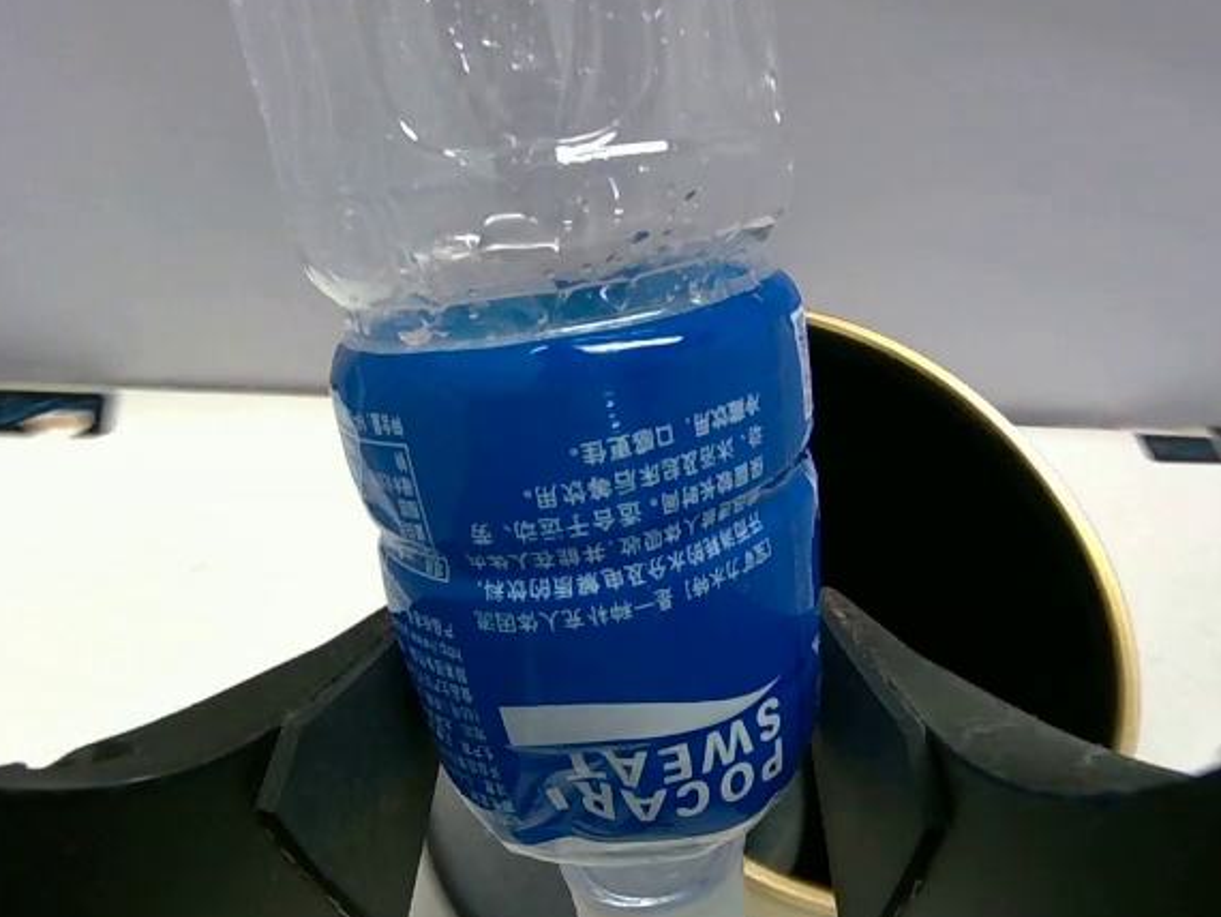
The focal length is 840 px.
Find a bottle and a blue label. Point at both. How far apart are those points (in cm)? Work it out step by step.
Bottle: pixel (534, 181), depth ≈ 10.5 cm
Blue label: pixel (592, 504), depth ≈ 9.0 cm
Gap in the image plane ≈ 4.2 cm
Depth gap = 10.5 − 9.0 = 1.5 cm
Straight-line distance = √(gap in the image plane² + depth gap²) = √(4.2² + 1.5²) = 4.5 cm
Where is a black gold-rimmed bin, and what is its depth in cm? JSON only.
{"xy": [958, 540], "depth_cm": 35.7}
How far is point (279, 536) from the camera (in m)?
0.499
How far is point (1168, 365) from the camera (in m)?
0.754
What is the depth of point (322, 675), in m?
0.099
